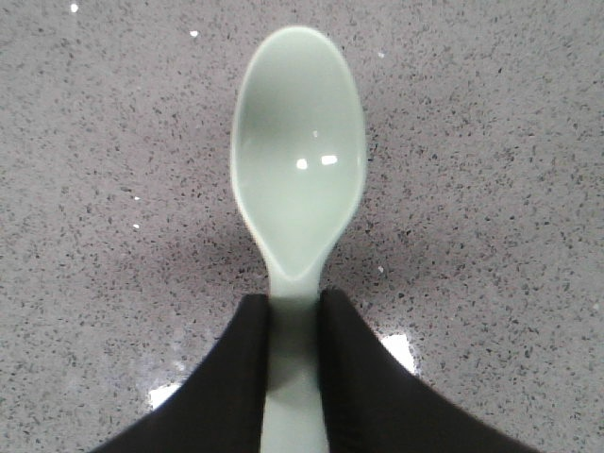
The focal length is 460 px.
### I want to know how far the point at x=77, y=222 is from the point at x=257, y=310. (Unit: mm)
211 mm

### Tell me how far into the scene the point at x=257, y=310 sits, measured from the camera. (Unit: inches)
4.1 in

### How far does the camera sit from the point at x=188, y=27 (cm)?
29.5 cm

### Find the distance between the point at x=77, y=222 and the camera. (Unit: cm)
27.8 cm

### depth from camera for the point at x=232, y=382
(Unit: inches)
3.1 in

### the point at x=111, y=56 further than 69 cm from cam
Nope

